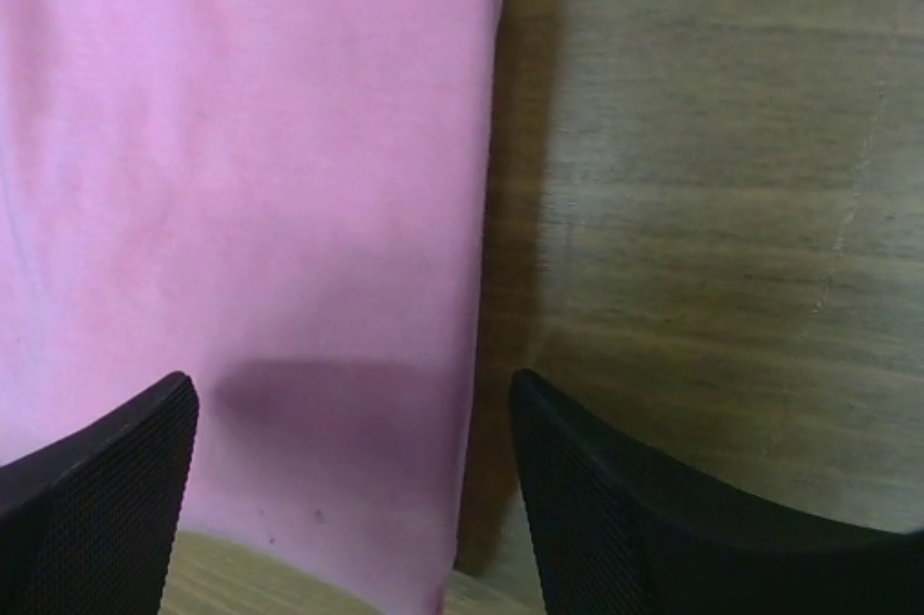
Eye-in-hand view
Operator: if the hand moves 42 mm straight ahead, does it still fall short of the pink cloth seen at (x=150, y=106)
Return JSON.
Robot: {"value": true}
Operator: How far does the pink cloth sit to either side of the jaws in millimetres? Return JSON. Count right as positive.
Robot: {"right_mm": -48}
